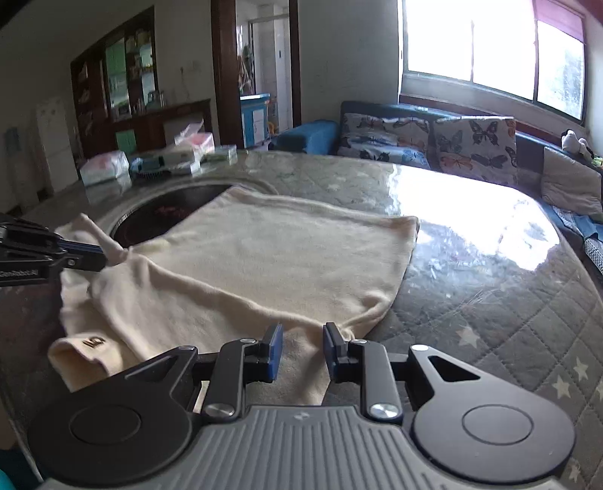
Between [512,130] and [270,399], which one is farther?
[512,130]

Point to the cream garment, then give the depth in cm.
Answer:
[263, 264], 26.8 cm

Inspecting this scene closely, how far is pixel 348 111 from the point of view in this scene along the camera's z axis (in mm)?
1812

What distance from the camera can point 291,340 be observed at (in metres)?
0.188

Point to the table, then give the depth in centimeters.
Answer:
(490,283), 23.8 centimeters

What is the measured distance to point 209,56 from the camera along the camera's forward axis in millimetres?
2010

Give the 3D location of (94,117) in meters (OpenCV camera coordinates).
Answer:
(-3.257, -2.287, 3.072)

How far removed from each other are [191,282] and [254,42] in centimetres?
461.8

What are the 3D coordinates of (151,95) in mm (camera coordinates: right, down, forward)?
(-1580, -1754, 2259)

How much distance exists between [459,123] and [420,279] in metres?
1.795

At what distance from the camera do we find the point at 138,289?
229 millimetres

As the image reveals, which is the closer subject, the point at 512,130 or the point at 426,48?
the point at 512,130

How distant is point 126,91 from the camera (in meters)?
3.430

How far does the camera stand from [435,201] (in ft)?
1.294

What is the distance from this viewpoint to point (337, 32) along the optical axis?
1.581 m

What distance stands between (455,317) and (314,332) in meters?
0.121

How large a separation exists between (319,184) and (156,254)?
0.275 m

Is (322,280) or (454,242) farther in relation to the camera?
(454,242)

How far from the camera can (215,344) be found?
0.188 m
